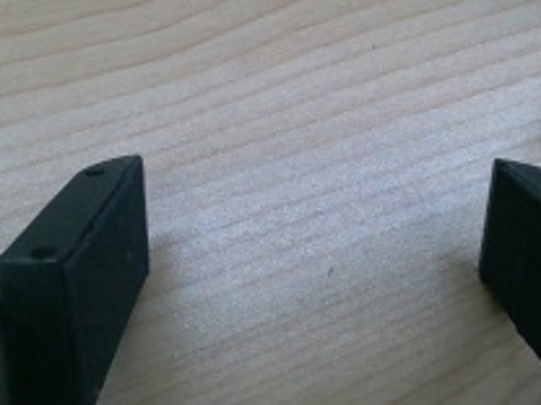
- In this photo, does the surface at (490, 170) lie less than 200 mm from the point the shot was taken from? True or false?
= true
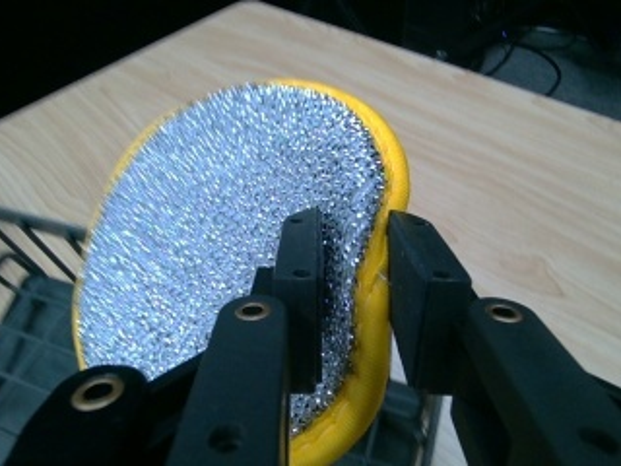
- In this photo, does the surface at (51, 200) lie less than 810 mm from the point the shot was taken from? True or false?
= true
